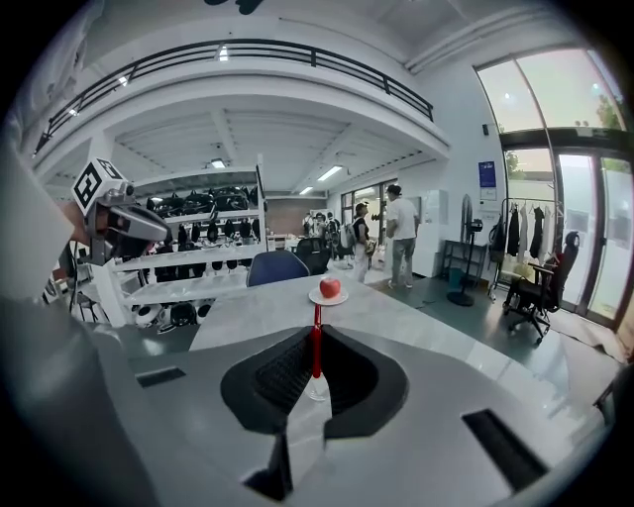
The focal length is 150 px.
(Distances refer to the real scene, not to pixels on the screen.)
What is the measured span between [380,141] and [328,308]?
3.06 m

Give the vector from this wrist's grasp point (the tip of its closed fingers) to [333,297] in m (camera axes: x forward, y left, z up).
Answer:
(0.437, -0.064, -0.113)

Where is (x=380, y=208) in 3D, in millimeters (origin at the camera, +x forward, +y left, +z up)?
(4081, -1822, 1291)

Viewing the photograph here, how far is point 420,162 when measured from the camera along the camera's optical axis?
2539 mm

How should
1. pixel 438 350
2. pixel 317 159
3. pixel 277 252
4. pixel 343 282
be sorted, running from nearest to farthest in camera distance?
pixel 438 350
pixel 343 282
pixel 277 252
pixel 317 159

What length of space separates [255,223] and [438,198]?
3047 mm

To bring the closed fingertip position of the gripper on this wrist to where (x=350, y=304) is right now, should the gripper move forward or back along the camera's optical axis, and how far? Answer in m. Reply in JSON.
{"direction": "forward", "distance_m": 0.397}

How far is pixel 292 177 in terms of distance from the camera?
434.3 centimetres

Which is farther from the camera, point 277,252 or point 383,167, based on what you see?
point 383,167

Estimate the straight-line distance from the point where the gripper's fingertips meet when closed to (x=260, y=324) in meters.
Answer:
0.38

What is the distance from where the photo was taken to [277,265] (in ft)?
3.47

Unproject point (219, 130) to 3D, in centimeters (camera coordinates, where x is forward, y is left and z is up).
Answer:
(144.8, 131.1, 163.4)

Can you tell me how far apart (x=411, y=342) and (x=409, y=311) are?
0.480 ft

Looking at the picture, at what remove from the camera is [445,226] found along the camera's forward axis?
2.24 metres

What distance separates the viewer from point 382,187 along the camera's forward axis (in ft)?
12.76

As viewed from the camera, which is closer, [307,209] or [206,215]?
[206,215]

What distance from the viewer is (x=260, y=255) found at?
3.395 ft

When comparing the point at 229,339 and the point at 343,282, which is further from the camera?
the point at 343,282

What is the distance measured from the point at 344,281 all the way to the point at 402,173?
3608mm

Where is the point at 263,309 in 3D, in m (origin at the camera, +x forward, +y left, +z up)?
(0.486, 0.191, -0.196)

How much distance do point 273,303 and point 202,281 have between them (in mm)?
1710

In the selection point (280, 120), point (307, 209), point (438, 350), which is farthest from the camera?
point (307, 209)

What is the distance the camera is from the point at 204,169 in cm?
108.9

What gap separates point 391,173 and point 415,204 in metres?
1.34

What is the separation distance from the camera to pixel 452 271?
1924 mm

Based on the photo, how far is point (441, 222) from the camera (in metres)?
2.23

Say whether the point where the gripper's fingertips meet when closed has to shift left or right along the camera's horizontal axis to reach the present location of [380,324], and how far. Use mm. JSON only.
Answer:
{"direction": "right", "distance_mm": 186}
